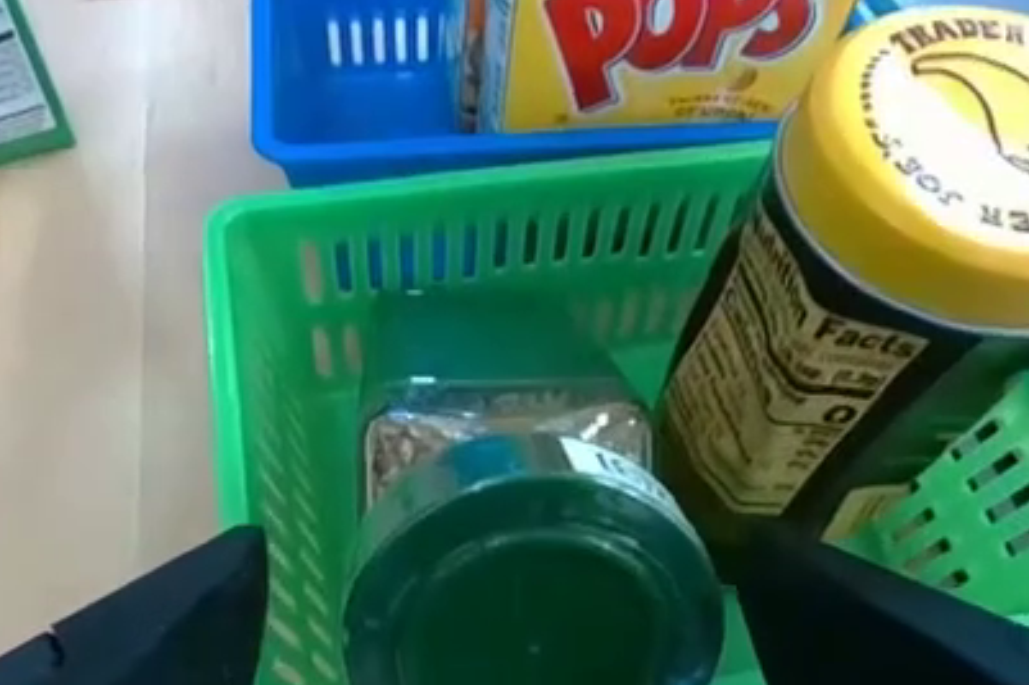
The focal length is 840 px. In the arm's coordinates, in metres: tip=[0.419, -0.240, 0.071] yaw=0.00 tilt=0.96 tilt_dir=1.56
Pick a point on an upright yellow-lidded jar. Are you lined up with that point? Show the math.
Upright yellow-lidded jar: pixel (937, 252)
Where the gripper would land if lowered straight down: (526, 567)
Gap right in the picture ≈ 0.047 m
Gap up in the picture ≈ 0.026 m
Picture right, in the arm's axes = (cos(yaw), sin(yaw)) = (cos(0.00), sin(0.00)) = (1.000, 0.000)
Picture up, in the arm's axes = (-sin(yaw), cos(yaw)) = (0.000, 1.000)
Move = gap right * picture right + gap up * picture up = 0.047 * (1.000, 0.000) + 0.026 * (0.000, 1.000) = (0.047, 0.026) m
Goal = tip + move = (0.419, -0.240) + (0.047, 0.026) = (0.466, -0.214) m
Distance to move = sqrt(0.047^2 + 0.026^2) = 0.054 m
Lined up (within 0.02 m)? 0.054 >= 0.02, so no
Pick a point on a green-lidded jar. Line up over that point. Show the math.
Green-lidded jar: pixel (532, 599)
Where the gripper would land if lowered straight down: (526, 567)
Gap right in the picture ≈ -0.001 m
Gap up in the picture ≈ -0.009 m
Picture right, in the arm's axes = (cos(yaw), sin(yaw)) = (cos(0.00), sin(0.00)) = (1.000, 0.000)
Picture up, in the arm's axes = (-sin(yaw), cos(yaw)) = (0.000, 1.000)
Move = gap right * picture right + gap up * picture up = -0.001 * (1.000, 0.000) + (-0.009) * (0.000, 1.000) = (-0.001, -0.009) m
Goal = tip + move = (0.419, -0.240) + (-0.001, -0.009) = (0.418, -0.249) m
Distance to move = sqrt((-0.001)^2 + (-0.009)^2) = 0.009 m
Lined up before moving (within 0.02 m)? 0.009 < 0.02, so yes
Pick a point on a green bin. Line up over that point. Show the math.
Green bin: pixel (232, 409)
Where the gripper would land if lowered straight down: (526, 567)
Gap right in the picture ≈ -0.047 m
Gap up in the picture ≈ 0.036 m
Picture right, in the arm's axes = (cos(yaw), sin(yaw)) = (cos(0.00), sin(0.00)) = (1.000, 0.000)
Picture up, in the arm's axes = (-sin(yaw), cos(yaw)) = (0.000, 1.000)
Move = gap right * picture right + gap up * picture up = -0.047 * (1.000, 0.000) + 0.036 * (0.000, 1.000) = (-0.047, 0.036) m
Goal = tip + move = (0.419, -0.240) + (-0.047, 0.036) = (0.372, -0.204) m
Distance to move = sqrt((-0.047)^2 + 0.036^2) = 0.059 m
Lined up before moving (within 0.02 m)? 0.059 >= 0.02, so no
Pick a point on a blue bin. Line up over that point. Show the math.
Blue bin: pixel (322, 73)
Where the gripper would land if lowered straight down: (526, 567)
Gap right in the picture ≈ -0.050 m
Gap up in the picture ≈ 0.195 m
Picture right, in the arm's axes = (cos(yaw), sin(yaw)) = (cos(0.00), sin(0.00)) = (1.000, 0.000)
Picture up, in the arm's axes = (-sin(yaw), cos(yaw)) = (0.000, 1.000)
Move = gap right * picture right + gap up * picture up = -0.050 * (1.000, 0.000) + 0.195 * (0.000, 1.000) = (-0.050, 0.195) m
Goal = tip + move = (0.419, -0.240) + (-0.050, 0.195) = (0.369, -0.045) m
Distance to move = sqrt((-0.050)^2 + 0.195^2) = 0.201 m
Lined up before moving (within 0.02 m)? 0.201 >= 0.02, so no
